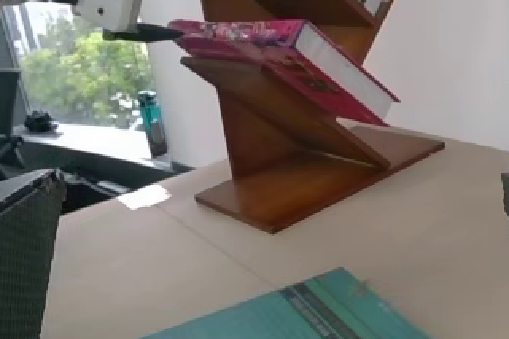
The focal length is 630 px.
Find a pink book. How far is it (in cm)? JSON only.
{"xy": [295, 51], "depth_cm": 55.6}
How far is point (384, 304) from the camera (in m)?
0.465
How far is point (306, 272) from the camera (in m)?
0.577
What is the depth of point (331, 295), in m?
0.489
